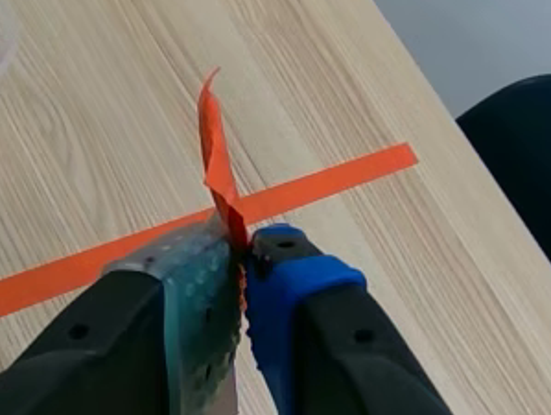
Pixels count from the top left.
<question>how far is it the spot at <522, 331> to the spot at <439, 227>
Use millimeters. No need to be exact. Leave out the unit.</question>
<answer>97</answer>
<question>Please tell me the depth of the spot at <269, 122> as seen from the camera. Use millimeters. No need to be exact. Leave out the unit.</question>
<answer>520</answer>
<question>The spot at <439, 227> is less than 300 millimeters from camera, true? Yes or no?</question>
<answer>no</answer>
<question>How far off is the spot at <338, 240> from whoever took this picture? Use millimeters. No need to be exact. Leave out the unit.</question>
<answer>493</answer>
